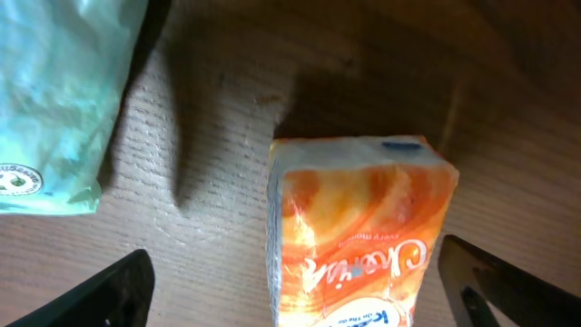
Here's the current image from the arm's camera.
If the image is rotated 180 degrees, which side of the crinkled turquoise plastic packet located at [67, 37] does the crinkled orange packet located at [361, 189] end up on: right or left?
left
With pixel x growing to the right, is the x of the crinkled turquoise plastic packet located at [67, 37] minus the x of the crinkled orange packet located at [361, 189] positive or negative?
negative
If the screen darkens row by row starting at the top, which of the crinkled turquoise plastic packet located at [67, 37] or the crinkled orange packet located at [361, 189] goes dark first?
the crinkled turquoise plastic packet
